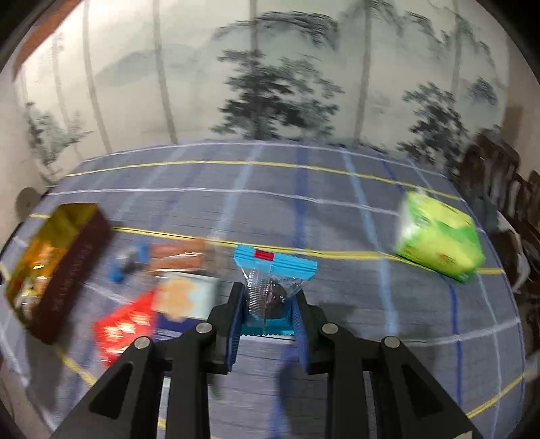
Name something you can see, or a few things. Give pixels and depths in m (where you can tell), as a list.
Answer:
- green tissue pack [439,240]: 0.185 m
- tin [73,270]

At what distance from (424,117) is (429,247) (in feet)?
3.170

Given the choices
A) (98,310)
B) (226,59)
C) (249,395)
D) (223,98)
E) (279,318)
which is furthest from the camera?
(223,98)

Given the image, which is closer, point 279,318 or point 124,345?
point 279,318

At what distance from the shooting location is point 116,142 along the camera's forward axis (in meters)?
0.954

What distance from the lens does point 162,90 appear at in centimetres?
77.0

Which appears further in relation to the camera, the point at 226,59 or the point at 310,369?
the point at 226,59

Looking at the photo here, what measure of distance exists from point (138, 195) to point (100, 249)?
0.447ft

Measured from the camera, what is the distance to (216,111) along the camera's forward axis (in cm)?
84.4

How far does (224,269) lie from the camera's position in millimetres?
226

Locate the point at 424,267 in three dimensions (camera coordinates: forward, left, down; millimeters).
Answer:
(210, -207, 44)

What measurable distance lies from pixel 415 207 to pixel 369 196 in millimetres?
115

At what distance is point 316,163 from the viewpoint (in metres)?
0.398

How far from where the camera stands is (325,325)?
0.245 ft

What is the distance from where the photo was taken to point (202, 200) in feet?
1.035

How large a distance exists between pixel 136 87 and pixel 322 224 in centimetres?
117.7

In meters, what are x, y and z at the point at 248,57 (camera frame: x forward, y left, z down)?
(0.628, 0.074, -0.733)

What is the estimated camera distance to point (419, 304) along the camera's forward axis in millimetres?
178
